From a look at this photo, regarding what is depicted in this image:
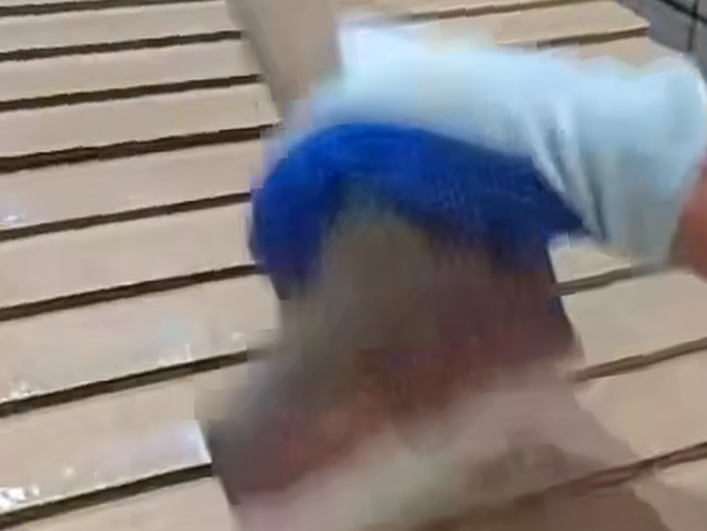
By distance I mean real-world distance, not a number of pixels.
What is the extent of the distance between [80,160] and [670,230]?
0.929ft

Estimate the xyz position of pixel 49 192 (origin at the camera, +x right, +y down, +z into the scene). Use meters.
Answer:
(-0.133, -0.032, 0.465)

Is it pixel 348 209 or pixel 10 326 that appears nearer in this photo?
pixel 348 209

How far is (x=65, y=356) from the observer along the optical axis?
0.384 meters

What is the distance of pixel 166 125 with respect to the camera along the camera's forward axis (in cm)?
47.5

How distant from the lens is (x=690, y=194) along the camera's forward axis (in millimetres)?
274

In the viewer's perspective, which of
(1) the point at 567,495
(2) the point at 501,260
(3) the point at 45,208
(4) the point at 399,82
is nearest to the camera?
(4) the point at 399,82

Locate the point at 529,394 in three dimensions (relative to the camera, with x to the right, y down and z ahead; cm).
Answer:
(5.9, 4.3, 36.5)

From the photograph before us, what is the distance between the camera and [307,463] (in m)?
0.316

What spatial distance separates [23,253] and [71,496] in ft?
0.362

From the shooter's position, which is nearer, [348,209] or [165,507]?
[348,209]

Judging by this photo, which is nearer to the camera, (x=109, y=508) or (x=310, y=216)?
(x=310, y=216)

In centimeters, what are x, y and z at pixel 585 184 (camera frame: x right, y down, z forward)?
(6.0, -2.1, 28.0)

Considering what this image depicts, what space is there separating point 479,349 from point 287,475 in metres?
0.074

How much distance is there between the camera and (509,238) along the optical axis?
34.0 centimetres

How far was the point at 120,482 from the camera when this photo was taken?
0.349m

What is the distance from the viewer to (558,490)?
1.234 feet

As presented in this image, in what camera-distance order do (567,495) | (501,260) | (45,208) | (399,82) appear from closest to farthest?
(399,82), (501,260), (567,495), (45,208)

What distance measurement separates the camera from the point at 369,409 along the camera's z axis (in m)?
0.321

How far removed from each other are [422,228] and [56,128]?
221 mm

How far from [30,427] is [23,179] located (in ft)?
0.471

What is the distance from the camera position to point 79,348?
387 millimetres

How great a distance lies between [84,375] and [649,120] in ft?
0.701
